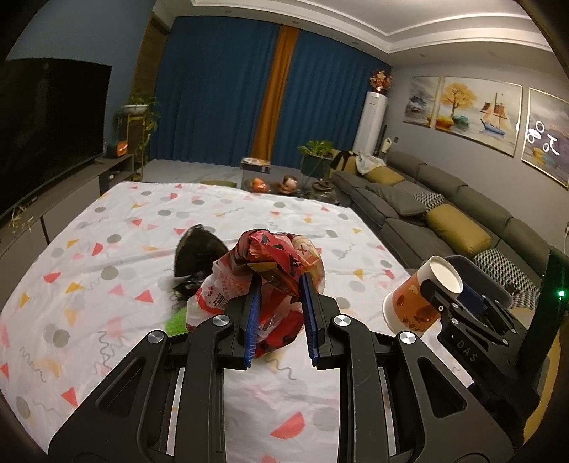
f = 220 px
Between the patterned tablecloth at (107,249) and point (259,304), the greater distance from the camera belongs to the patterned tablecloth at (107,249).
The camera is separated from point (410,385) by 0.04 meters.
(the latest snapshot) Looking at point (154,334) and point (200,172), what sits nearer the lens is point (154,334).
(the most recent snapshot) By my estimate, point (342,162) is 2.70 meters from the camera.
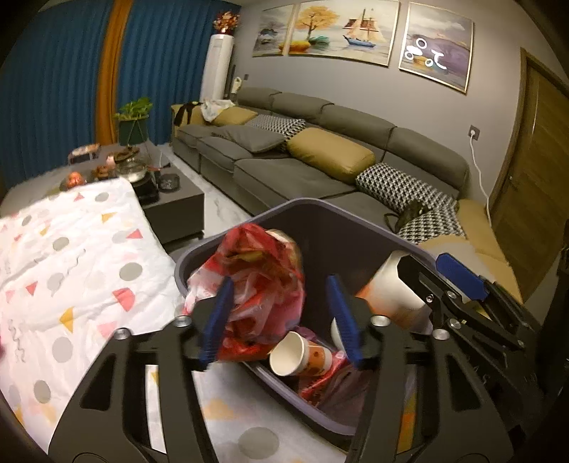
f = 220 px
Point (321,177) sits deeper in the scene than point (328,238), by 1.08 meters.
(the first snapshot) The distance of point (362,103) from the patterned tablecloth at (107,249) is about 3.76 meters.
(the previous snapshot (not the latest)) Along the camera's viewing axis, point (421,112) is 2.20 meters out.
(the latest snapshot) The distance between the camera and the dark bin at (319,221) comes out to 0.32 meters.
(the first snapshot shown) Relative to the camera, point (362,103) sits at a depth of 2.97 meters.
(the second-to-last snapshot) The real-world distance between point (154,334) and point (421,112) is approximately 3.31 meters.
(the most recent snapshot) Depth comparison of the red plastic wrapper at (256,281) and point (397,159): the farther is point (397,159).
